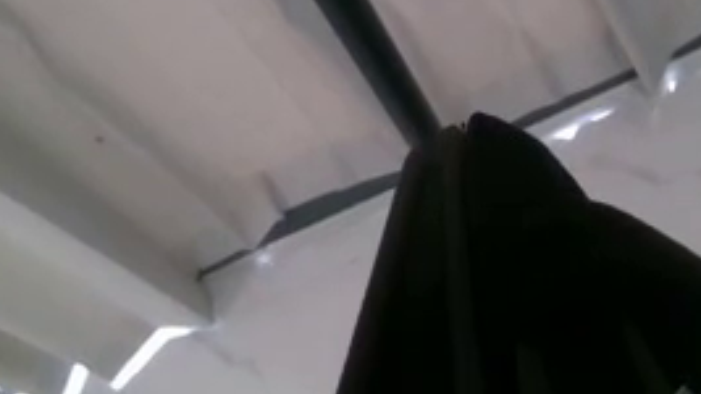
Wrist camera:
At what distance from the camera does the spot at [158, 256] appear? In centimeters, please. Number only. 155.9
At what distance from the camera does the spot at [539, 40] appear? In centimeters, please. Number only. 141.4
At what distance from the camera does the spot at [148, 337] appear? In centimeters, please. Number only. 161.8
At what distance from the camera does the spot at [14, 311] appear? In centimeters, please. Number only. 145.3
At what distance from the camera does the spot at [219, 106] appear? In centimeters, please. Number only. 139.1
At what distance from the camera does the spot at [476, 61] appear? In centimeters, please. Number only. 143.1
